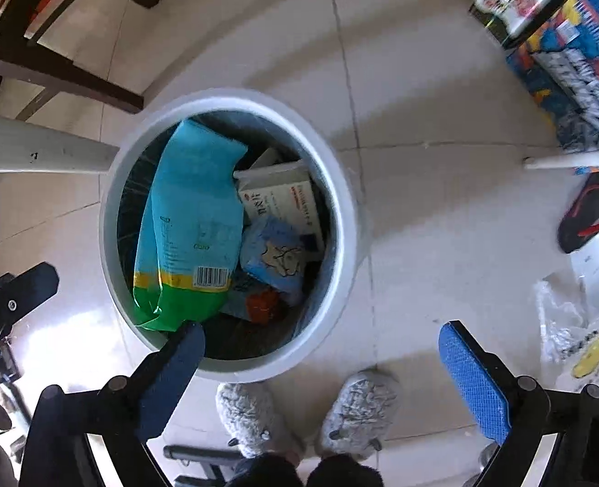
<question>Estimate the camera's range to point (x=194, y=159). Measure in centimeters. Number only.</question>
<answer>25.1</answer>
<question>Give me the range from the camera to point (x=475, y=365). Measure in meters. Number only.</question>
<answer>0.077</answer>
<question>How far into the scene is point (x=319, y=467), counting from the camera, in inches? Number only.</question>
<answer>15.4</answer>
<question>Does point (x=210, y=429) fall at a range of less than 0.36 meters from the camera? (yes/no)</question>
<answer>no</answer>
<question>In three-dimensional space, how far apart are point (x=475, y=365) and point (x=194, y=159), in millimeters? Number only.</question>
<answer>267</answer>
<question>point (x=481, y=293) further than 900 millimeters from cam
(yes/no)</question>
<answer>no</answer>
